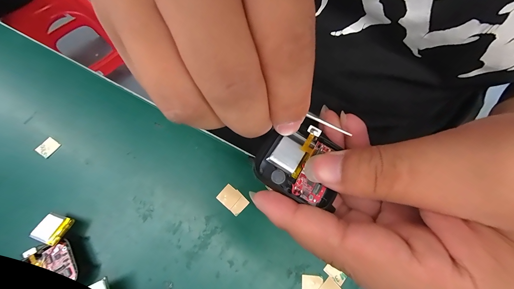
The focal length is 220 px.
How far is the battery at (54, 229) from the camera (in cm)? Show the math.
Opposite edges: (29, 236), (74, 220)
True size ≈ 3.4 cm
Size in pixels = √((74 − 29)² + (236 − 220)²) = 48 px
Distance = focal length × true size ÷ size in pixels = 220 × 3.4 ÷ 48 = 15.6 cm
